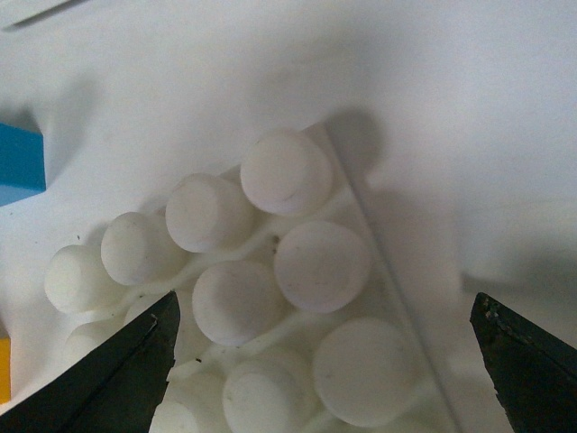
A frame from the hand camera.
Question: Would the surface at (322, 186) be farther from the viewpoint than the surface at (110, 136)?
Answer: no

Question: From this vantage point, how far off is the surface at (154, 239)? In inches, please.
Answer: 5.2

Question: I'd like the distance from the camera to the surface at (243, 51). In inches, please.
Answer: 6.2

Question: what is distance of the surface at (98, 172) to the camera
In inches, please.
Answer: 7.2

